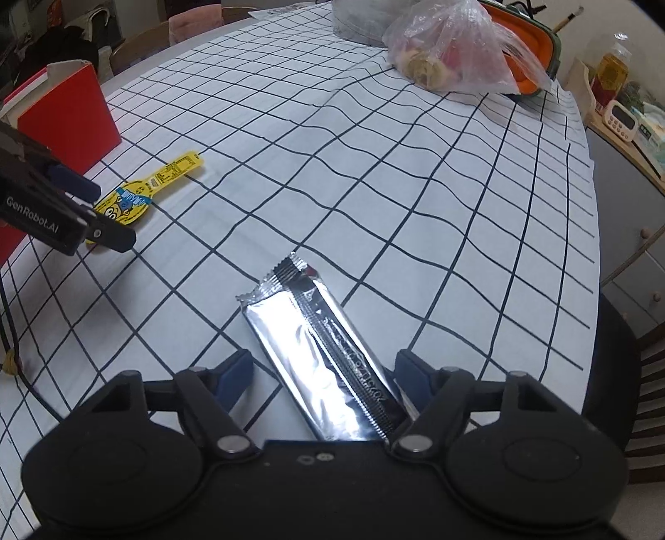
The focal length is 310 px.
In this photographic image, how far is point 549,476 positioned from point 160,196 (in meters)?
0.280

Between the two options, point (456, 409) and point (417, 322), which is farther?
point (417, 322)

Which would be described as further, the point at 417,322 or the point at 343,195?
the point at 343,195

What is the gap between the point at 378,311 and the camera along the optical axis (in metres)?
0.181

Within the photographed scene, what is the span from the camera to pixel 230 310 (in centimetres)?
17.8

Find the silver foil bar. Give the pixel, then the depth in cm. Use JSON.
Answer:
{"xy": [315, 344], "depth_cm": 14.8}

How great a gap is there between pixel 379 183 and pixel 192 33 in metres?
0.795

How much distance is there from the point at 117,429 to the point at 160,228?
19.0 cm

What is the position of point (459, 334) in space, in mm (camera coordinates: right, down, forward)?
(80, 31, 173)

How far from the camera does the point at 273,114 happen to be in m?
0.284

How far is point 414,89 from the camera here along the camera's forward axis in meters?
0.331

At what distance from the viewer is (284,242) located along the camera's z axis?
203mm

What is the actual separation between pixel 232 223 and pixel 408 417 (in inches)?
6.63

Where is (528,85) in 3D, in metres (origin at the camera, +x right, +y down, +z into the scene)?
(0.286, -0.280, 0.302)

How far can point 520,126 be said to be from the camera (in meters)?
0.315

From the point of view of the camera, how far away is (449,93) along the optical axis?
0.326 meters

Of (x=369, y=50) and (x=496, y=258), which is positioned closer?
(x=496, y=258)

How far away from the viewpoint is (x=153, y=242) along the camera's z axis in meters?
0.201
